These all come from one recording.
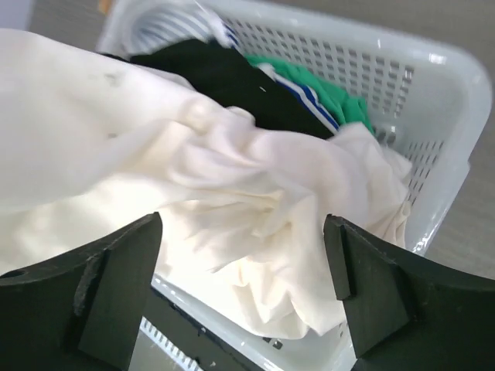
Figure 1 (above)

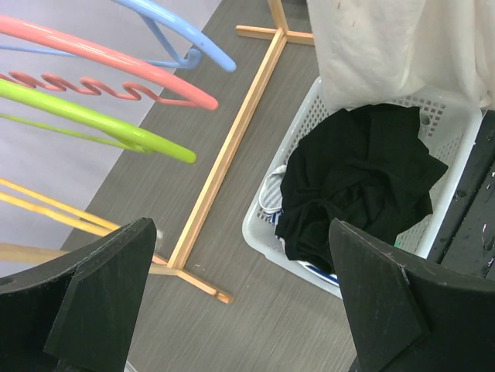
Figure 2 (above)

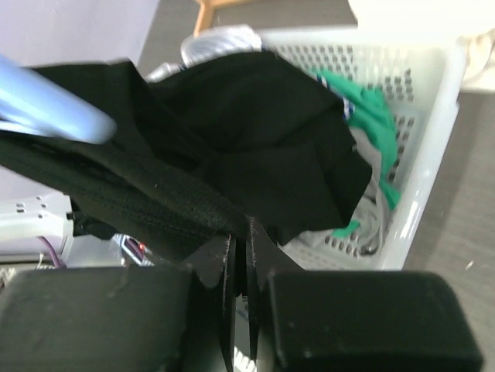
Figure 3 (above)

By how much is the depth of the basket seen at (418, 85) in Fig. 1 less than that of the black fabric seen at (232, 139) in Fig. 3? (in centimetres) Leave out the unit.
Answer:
4.9
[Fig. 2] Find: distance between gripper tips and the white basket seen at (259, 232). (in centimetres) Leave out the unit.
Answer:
37.4
